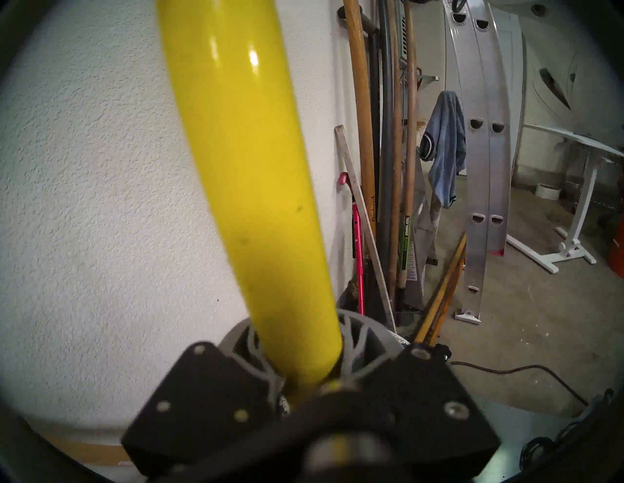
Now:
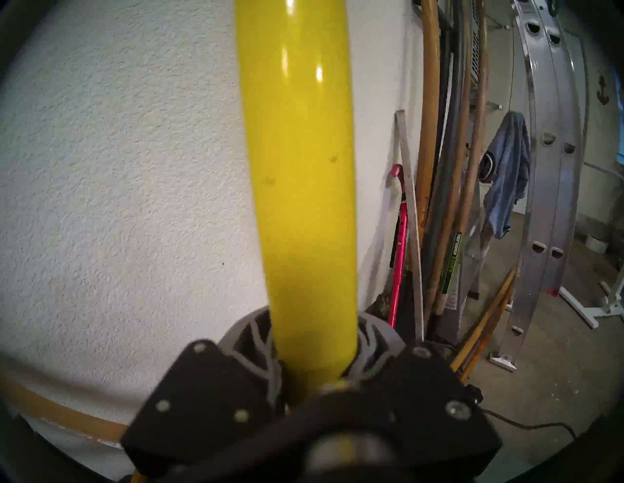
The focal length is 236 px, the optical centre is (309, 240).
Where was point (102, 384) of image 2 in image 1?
hidden
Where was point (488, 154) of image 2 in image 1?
[426, 135]
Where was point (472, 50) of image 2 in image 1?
[400, 47]
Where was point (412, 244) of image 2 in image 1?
[367, 238]
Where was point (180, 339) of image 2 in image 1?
hidden
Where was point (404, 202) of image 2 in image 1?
[354, 203]
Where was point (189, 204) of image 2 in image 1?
[185, 265]
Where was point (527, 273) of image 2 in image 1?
[472, 241]
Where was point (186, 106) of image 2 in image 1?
[167, 192]
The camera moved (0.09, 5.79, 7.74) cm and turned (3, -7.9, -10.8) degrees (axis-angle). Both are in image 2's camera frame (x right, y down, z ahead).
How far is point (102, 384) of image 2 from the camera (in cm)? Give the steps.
In image 1: hidden, so can't triangulate
Depth by eye: about 20.5 cm
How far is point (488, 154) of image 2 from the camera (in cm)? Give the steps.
In image 1: (426, 135)
Lens distortion: too large to triangulate
Depth by eye: about 98.2 cm
